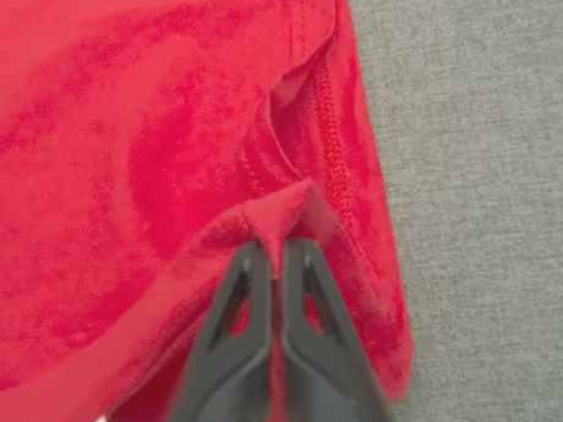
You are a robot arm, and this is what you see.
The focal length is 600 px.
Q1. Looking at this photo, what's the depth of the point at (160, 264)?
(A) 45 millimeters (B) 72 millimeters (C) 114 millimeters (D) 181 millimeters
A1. D

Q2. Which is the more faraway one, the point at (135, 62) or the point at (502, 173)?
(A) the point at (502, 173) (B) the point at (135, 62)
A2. B

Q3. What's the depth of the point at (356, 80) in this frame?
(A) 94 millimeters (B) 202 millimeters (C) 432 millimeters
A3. B

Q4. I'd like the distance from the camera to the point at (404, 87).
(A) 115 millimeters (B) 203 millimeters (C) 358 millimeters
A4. B

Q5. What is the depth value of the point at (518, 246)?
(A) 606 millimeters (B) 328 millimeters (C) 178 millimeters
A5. C

